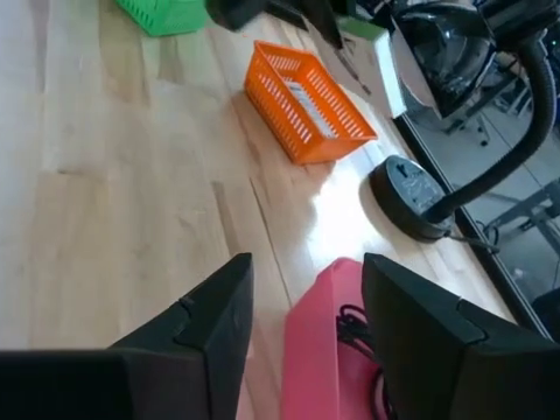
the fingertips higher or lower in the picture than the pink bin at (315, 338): higher
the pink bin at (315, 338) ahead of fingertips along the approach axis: 10.2 cm
